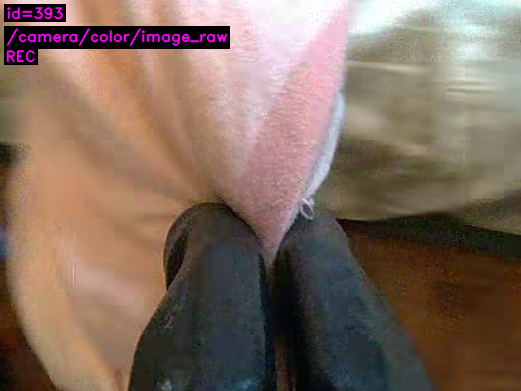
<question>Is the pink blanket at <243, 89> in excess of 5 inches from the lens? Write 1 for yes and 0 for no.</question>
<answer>0</answer>
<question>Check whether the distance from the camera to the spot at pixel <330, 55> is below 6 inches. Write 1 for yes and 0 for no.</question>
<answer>1</answer>
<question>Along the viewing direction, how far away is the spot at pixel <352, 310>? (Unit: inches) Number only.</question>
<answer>2.5</answer>
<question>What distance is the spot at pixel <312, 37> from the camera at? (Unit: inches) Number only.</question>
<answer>3.0</answer>
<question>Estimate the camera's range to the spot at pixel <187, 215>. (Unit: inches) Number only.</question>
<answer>2.9</answer>
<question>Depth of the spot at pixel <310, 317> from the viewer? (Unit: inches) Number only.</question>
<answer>2.5</answer>
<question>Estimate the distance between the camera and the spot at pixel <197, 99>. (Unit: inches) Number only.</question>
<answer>3.1</answer>
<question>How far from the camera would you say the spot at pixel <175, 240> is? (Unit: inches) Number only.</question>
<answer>2.9</answer>
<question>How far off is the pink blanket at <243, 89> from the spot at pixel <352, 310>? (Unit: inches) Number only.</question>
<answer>1.4</answer>
